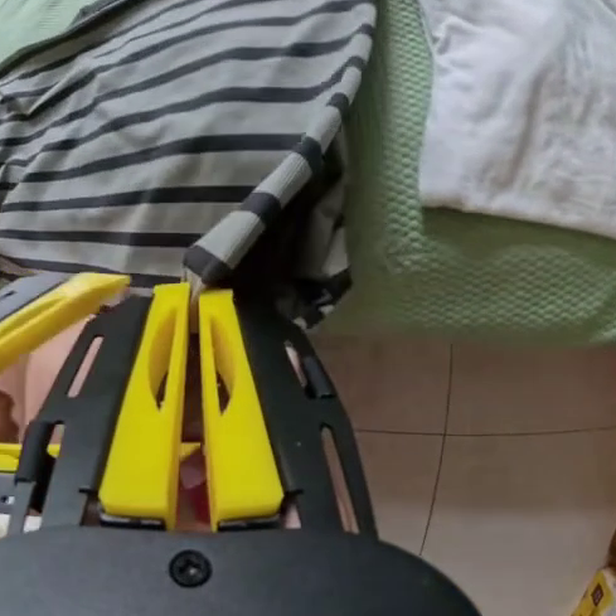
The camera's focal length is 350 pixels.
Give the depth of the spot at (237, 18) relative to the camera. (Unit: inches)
8.1in
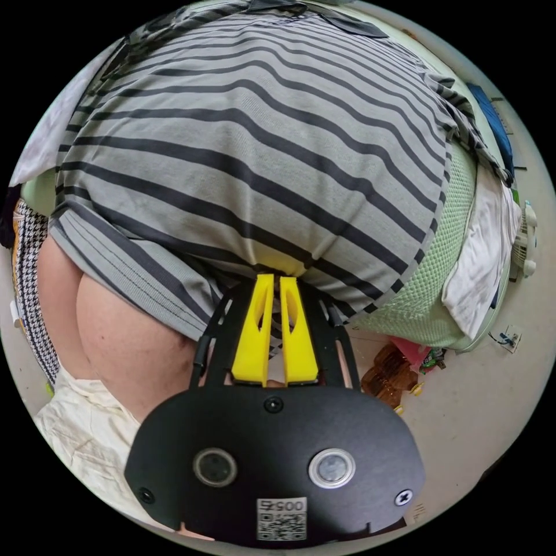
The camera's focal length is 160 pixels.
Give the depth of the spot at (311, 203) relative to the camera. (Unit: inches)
3.9in
